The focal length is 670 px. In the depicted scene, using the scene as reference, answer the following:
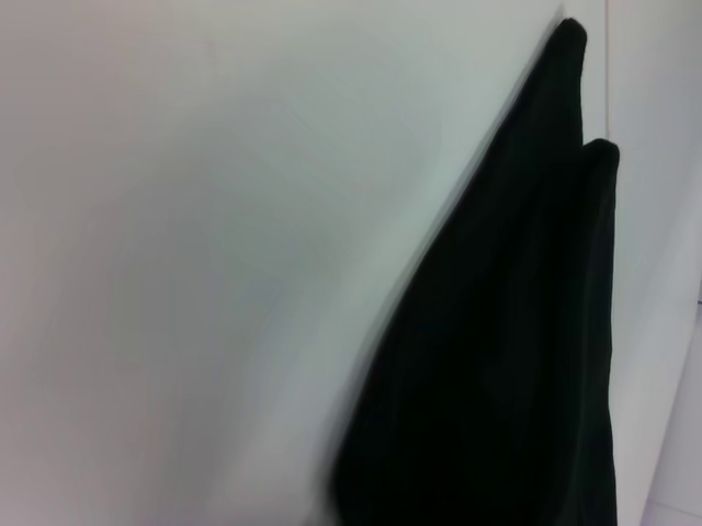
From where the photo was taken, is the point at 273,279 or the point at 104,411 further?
the point at 273,279

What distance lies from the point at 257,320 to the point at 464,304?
0.095 metres

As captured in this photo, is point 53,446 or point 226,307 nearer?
point 53,446

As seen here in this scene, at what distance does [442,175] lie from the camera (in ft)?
0.665

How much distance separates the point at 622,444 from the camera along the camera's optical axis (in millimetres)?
646

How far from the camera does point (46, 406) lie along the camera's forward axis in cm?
10.0

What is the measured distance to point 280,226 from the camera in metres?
0.139

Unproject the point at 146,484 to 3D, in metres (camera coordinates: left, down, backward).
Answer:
(0.035, 0.039, -0.119)

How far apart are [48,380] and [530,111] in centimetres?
19.7

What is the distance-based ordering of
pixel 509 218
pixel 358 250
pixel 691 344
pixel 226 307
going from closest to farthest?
pixel 226 307 < pixel 358 250 < pixel 509 218 < pixel 691 344

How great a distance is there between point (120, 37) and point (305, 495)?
0.115 meters

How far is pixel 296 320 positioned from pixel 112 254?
0.176 ft

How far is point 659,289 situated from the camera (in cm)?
67.7

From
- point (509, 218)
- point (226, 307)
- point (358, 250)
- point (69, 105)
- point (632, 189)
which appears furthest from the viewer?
point (632, 189)

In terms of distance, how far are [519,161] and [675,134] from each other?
0.419 m

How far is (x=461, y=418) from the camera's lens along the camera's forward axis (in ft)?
0.638

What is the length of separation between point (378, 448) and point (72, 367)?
0.099m

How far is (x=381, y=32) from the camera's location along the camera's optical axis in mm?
160

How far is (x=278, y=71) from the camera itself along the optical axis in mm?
131

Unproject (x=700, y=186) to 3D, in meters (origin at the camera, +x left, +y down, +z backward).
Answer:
(-0.437, -0.098, -0.828)

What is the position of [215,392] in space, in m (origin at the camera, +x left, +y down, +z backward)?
(0.025, 0.025, -0.131)

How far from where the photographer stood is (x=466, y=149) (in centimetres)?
21.4

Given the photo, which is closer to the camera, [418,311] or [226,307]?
[226,307]
